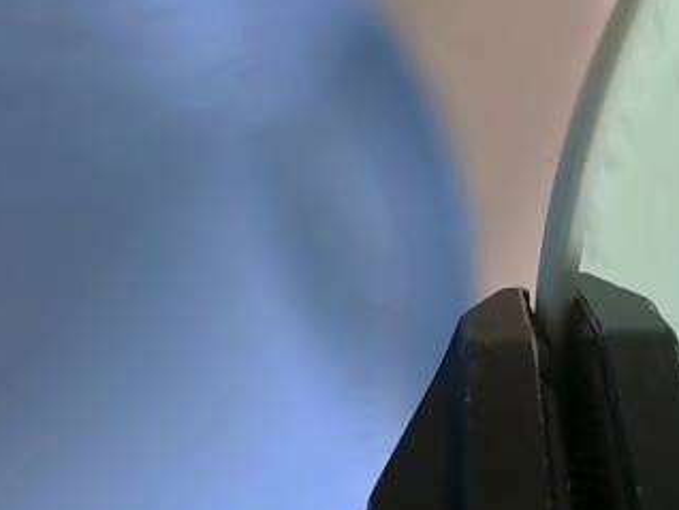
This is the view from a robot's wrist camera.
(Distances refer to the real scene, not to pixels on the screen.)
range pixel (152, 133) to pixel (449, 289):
0.089 meters
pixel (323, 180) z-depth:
0.175 meters
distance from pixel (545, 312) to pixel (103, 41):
0.085 meters
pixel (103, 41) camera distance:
0.135 meters
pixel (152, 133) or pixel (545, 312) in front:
pixel (545, 312)
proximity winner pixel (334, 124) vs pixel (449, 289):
pixel (334, 124)
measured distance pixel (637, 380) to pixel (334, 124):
0.115 meters
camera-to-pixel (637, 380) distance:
0.070 meters
